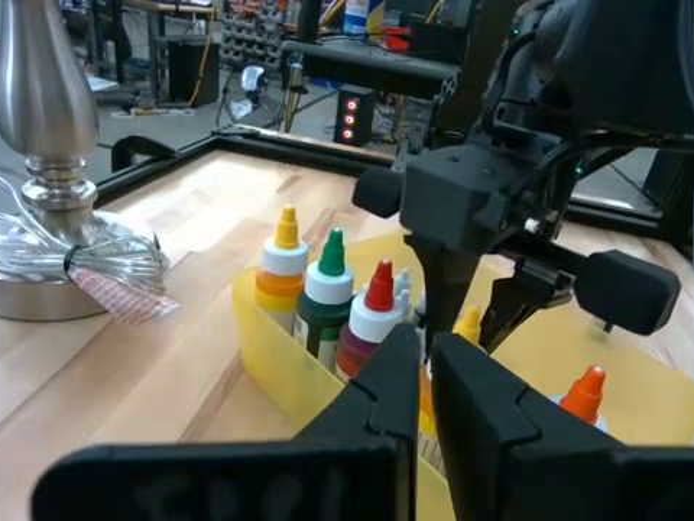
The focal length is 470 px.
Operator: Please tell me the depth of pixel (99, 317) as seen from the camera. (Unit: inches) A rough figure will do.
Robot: Measured from the camera, pixel (99, 317) is 17 in away.
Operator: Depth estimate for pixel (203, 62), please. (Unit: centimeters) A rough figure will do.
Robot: Pixel (203, 62) lies at roughly 409 cm from the camera.
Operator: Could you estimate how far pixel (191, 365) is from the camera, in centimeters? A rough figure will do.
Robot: Seen from the camera, pixel (191, 365) lies at a depth of 38 cm.
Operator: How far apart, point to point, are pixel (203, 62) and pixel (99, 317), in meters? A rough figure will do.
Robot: The vector from pixel (203, 62) to pixel (99, 317) has a length of 4.17 m.
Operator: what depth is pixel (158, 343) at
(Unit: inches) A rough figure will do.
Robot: From the lens, pixel (158, 343) is about 16 in away.
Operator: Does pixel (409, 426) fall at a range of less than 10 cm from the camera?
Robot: Yes.
